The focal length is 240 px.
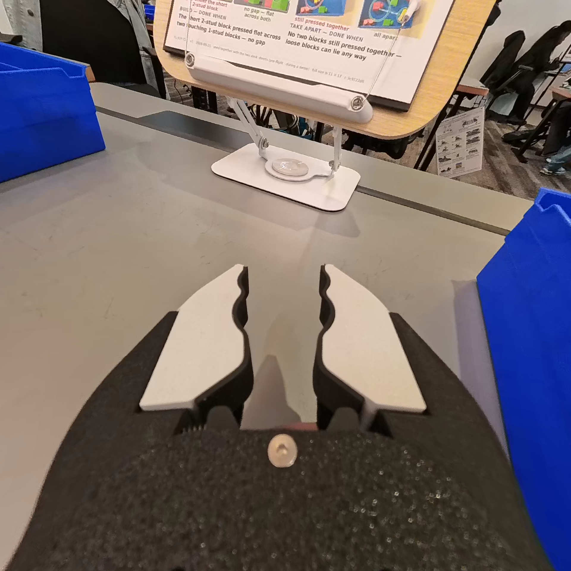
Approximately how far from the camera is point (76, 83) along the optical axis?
12.39 inches

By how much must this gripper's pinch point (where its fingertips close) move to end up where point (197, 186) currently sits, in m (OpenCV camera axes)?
(-0.126, -0.133, 0.204)

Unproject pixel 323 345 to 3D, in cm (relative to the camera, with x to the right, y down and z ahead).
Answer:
(1.2, 2.0, 7.8)

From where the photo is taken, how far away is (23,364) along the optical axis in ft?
0.537

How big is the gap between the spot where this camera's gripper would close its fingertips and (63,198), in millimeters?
322

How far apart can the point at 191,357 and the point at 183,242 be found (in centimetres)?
22.1

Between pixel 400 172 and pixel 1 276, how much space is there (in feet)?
1.917

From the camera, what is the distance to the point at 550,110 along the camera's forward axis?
2.827 m

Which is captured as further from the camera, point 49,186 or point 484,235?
point 484,235

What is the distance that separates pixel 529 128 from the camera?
13.643ft

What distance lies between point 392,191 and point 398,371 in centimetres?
42.2

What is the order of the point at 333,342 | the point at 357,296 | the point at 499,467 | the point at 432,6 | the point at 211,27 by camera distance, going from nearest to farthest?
the point at 499,467, the point at 333,342, the point at 357,296, the point at 432,6, the point at 211,27

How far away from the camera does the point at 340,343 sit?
0.259 feet

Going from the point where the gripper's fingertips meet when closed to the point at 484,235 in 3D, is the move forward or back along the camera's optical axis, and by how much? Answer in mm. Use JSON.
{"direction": "forward", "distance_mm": 207}

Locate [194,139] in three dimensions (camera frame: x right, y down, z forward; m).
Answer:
(-0.177, -0.283, 0.464)

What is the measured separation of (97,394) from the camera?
0.208ft

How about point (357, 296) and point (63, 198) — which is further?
point (63, 198)

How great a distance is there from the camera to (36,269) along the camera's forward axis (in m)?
0.217

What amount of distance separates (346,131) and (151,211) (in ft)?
5.287

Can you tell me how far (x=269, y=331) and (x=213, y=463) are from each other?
0.513 feet

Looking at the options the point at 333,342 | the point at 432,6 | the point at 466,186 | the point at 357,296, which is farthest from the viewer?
the point at 466,186

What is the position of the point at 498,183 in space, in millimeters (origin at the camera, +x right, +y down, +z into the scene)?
(2188, -1051, 2457)

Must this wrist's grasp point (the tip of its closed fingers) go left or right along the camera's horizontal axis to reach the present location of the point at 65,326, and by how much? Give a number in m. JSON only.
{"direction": "left", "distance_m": 0.169}

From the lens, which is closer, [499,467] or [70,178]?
[499,467]

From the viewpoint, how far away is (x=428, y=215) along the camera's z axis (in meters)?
0.372

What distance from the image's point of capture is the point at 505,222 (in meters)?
0.385

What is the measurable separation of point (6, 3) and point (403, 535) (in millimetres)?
1969
